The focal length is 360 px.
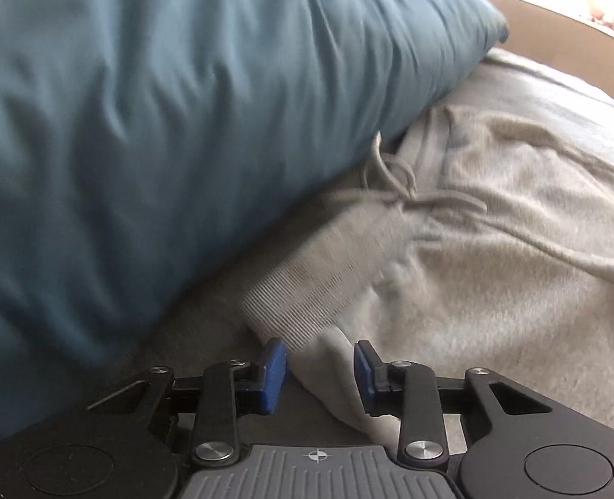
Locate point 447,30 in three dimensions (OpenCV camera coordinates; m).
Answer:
(0.170, -0.275, 0.356)

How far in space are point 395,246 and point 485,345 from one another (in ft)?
0.277

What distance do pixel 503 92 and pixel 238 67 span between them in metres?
0.484

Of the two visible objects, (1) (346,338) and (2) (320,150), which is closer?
(1) (346,338)

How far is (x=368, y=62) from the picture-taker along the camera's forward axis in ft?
0.784

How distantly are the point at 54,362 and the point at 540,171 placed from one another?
0.414m

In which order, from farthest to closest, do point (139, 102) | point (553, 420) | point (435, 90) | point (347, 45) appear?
point (435, 90) > point (347, 45) > point (139, 102) > point (553, 420)

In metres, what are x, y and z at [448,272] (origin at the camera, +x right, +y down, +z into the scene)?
(0.090, 0.014, 0.214)

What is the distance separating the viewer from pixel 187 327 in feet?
0.689

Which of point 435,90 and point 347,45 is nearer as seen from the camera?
point 347,45

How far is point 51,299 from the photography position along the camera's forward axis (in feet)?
0.376

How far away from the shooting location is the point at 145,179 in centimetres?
13.4

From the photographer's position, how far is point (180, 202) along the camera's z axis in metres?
0.152

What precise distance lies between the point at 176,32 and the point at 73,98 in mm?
59

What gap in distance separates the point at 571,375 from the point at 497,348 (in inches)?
2.33

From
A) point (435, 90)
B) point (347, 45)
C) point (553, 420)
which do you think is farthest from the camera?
point (435, 90)

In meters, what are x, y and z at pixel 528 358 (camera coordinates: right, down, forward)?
(0.137, 0.067, 0.182)

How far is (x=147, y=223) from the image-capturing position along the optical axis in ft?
0.462

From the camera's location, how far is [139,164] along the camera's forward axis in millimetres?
131

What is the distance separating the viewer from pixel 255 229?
210 mm

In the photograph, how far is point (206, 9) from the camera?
0.487ft

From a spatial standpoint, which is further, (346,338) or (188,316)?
(188,316)

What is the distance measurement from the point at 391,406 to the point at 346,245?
0.430ft
